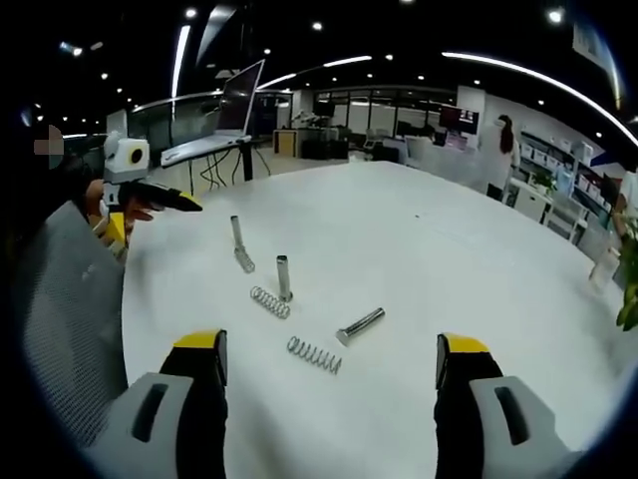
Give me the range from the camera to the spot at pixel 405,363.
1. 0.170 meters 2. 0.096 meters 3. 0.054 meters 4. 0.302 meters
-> 1
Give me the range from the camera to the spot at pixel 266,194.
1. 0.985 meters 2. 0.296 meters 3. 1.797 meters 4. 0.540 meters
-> 4
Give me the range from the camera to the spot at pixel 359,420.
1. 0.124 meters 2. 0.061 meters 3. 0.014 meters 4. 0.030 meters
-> 1
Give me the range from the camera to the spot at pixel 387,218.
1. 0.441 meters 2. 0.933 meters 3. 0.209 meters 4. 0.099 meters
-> 1
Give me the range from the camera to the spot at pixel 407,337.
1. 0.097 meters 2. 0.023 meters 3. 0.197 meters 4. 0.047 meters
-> 3
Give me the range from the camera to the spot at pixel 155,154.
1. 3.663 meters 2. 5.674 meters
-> 1
